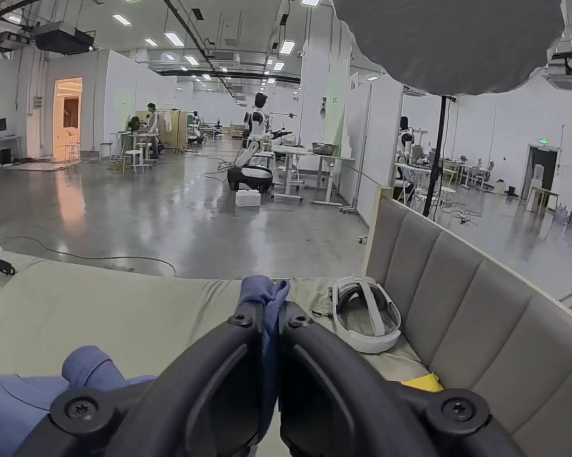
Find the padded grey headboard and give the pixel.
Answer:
[497,359]

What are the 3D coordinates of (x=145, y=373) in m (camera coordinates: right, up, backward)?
(-0.331, -0.365, -0.522)

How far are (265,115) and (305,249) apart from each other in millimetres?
2408

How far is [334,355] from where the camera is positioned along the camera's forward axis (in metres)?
0.075

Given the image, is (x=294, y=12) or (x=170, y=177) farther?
(x=294, y=12)

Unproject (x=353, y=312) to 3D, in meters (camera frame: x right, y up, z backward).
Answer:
(0.217, -0.269, -0.800)

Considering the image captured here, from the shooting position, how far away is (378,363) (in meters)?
0.637

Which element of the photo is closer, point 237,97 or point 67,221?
point 67,221

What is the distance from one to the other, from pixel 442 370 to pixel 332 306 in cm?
39.3

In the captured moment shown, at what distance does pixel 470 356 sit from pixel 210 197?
3559 millimetres

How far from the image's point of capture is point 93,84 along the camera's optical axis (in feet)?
15.753

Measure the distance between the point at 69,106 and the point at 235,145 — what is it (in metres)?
4.947

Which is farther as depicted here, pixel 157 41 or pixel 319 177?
pixel 157 41

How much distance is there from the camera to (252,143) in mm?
3852

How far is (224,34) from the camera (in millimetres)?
6153

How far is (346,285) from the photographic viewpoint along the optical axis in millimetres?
861

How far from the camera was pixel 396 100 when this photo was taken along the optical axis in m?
2.177

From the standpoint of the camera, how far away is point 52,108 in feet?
14.902
